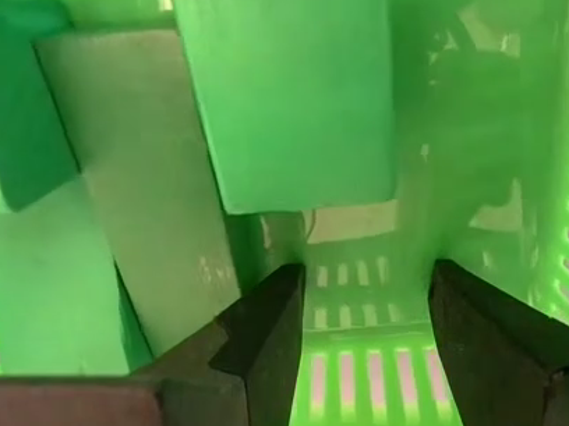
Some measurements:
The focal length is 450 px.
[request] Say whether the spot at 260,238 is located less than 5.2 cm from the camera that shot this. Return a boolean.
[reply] false
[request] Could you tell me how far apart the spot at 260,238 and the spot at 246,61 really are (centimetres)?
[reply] 4.7 cm
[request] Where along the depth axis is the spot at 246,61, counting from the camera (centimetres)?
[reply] 7.0 cm
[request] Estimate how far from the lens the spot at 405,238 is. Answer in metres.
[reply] 0.103 m
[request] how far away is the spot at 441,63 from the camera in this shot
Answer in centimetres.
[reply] 8.7 cm
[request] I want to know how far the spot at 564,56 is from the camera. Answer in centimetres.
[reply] 8.4 cm
